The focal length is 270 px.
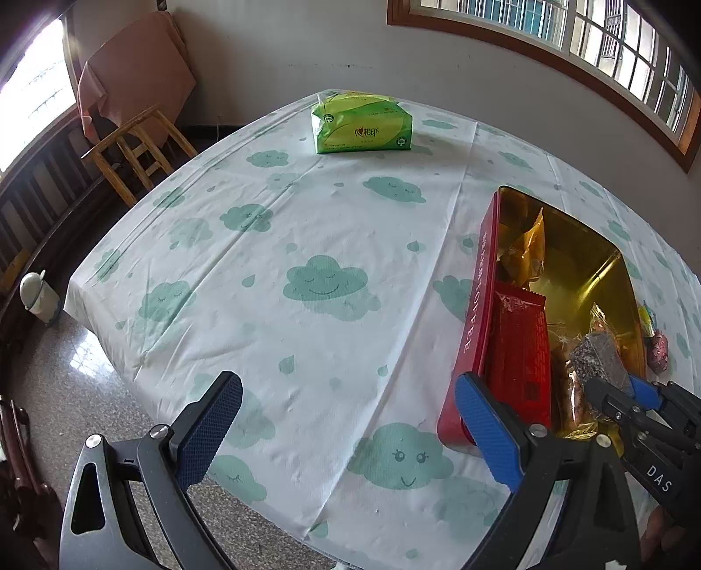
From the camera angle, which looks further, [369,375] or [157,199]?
[157,199]

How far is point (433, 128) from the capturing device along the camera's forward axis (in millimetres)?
402

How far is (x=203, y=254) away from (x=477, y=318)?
0.248m

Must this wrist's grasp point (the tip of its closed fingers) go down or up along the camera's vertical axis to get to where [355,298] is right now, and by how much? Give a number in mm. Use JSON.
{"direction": "up", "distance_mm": 35}

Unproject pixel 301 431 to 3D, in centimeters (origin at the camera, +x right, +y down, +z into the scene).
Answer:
(-3.0, 8.6, 15.8)

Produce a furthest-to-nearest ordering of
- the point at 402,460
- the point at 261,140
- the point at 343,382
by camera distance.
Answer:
the point at 261,140
the point at 343,382
the point at 402,460

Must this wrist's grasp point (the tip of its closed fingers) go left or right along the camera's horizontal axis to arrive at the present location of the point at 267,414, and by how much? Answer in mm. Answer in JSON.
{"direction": "left", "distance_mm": 54}

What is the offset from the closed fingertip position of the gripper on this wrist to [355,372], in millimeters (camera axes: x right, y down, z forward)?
(5, 16, 49)

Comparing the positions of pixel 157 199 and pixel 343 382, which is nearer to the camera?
pixel 343 382

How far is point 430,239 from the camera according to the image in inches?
9.66

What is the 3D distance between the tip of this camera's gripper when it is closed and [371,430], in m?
0.059

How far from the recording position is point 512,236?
24.9 centimetres

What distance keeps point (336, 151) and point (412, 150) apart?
0.111m

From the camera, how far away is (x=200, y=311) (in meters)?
0.205

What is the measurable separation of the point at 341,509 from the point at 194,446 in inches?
4.51

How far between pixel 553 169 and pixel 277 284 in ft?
1.733

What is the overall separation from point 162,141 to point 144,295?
203.3 cm

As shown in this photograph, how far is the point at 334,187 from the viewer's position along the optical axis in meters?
0.288

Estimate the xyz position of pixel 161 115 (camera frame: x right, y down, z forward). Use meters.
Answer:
(-0.747, -0.725, 0.691)

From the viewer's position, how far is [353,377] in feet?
0.582

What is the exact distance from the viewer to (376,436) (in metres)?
0.156

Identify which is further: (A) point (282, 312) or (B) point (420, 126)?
(B) point (420, 126)

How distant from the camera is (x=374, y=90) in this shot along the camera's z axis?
101.2 cm

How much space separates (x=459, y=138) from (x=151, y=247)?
0.495m

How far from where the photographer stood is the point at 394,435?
156 mm

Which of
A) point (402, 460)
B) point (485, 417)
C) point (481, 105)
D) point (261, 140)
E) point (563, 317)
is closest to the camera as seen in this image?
point (485, 417)

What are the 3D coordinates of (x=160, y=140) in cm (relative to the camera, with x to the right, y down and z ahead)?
(-138.8, -115.6, 137.1)
